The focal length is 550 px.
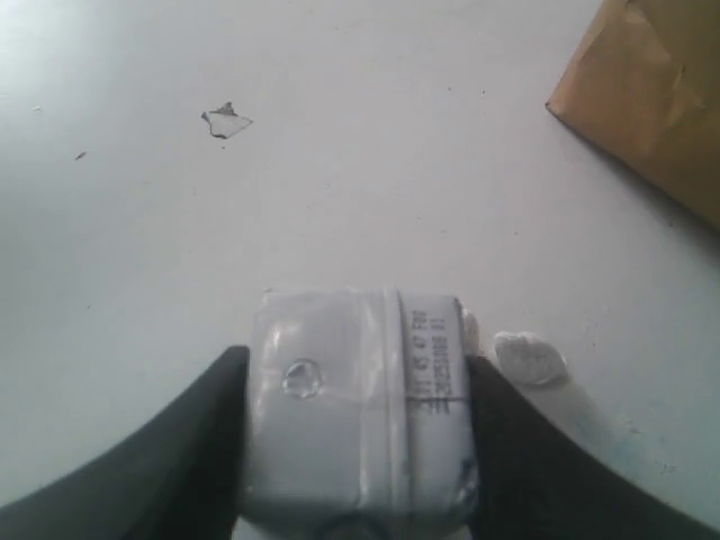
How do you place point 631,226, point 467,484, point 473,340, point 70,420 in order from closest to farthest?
1. point 467,484
2. point 70,420
3. point 473,340
4. point 631,226

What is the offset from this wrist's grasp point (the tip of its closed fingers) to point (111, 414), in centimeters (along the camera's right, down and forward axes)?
(-8.5, 2.7, 7.5)

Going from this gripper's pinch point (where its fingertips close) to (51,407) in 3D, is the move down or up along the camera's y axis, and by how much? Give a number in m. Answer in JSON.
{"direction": "down", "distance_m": 0.025}

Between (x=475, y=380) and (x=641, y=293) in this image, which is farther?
(x=641, y=293)

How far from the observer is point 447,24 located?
34.9 centimetres

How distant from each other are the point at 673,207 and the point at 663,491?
13.8 cm

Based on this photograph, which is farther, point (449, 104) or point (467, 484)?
point (449, 104)

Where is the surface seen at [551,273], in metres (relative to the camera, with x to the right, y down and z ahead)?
(0.084, 0.012, 0.243)

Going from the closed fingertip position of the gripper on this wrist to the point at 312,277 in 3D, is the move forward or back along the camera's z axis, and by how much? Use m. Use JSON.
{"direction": "forward", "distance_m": 0.114}

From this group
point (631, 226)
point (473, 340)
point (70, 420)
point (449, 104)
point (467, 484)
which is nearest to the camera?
point (467, 484)

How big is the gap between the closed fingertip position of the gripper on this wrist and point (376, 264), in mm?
122

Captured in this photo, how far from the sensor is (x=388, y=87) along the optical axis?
310 mm

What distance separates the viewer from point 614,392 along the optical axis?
21.3 cm

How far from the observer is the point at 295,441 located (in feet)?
0.313

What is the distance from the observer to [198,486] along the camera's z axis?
0.262ft

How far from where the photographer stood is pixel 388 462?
92 millimetres

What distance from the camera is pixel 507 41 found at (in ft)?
1.122

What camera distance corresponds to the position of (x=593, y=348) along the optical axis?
0.733 ft

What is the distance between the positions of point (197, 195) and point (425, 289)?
0.113 meters

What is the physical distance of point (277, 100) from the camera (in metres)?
0.297

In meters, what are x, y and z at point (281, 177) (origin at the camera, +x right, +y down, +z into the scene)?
(-0.037, -0.033, 0.266)

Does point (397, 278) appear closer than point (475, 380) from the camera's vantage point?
No

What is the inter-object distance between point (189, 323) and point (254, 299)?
1.05 inches

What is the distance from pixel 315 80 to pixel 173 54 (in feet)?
0.266

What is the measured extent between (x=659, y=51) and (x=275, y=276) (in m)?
0.190

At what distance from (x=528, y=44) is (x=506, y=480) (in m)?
0.311

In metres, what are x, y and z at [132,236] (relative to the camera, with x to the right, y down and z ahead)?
(-0.097, -0.004, 0.239)
